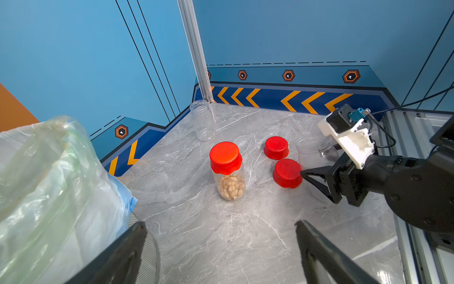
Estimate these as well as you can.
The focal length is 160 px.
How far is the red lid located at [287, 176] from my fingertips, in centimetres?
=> 33.8 centimetres.
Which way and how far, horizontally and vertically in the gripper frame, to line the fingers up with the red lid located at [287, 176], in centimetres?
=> 16.1 centimetres to the right / 16.5 centimetres down.
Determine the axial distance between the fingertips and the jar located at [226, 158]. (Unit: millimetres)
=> 213 millimetres.
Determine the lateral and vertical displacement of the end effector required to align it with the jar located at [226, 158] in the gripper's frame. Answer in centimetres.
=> 0.8 centimetres to the right / 9.2 centimetres down.
